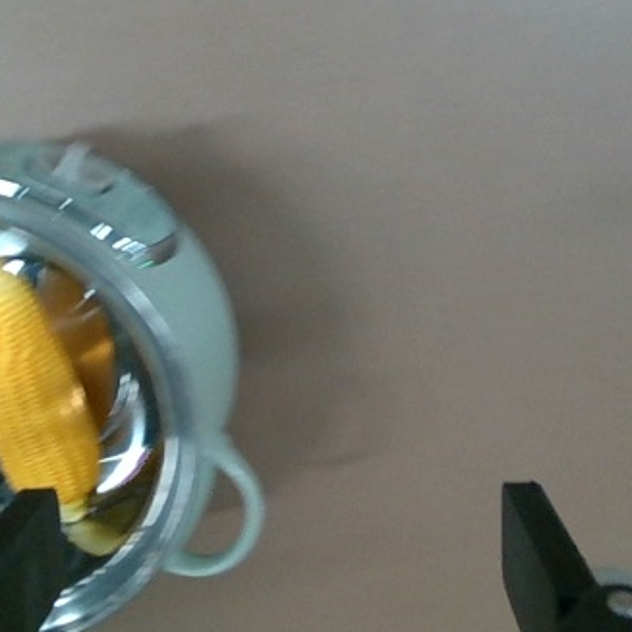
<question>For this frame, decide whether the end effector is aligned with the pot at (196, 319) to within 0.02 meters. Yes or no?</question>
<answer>No</answer>
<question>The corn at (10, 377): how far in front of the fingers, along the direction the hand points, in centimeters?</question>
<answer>16.9</answer>
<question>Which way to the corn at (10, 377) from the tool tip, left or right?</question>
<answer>left</answer>
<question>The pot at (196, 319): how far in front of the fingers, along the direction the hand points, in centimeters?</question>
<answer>20.0</answer>
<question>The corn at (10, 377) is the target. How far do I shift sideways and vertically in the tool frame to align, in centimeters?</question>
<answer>13.3 left; 2.9 down</answer>
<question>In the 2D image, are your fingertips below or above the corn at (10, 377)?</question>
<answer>Below</answer>
